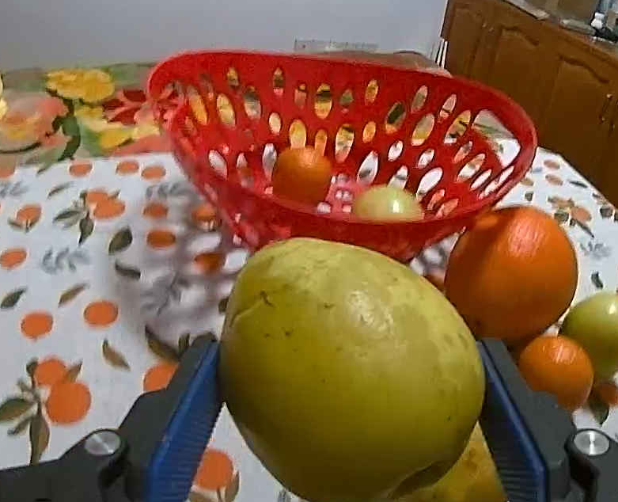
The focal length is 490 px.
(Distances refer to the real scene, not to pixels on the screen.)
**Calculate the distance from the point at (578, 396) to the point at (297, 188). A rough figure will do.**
about 227 mm

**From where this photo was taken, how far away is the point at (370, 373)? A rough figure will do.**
about 86 mm

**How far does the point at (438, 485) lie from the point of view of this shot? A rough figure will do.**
about 160 mm

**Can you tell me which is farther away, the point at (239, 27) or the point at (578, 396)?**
the point at (239, 27)

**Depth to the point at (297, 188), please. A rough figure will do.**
about 341 mm

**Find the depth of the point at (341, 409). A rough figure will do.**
about 85 mm

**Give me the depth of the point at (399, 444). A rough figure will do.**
about 84 mm

